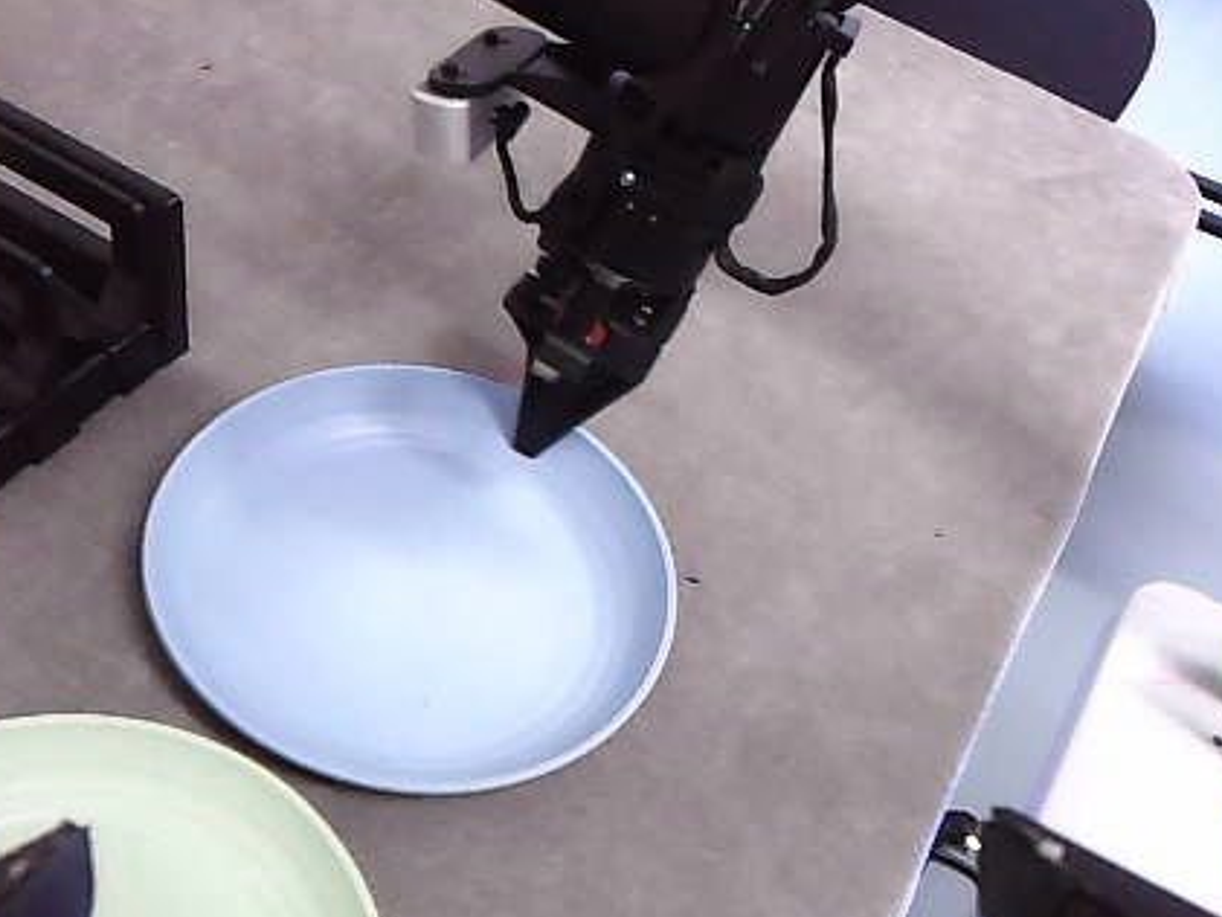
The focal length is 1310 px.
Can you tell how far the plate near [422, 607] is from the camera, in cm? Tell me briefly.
In this image, the depth of the plate near [422, 607] is roughly 51.2 cm.

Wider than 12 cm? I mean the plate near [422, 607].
Yes.

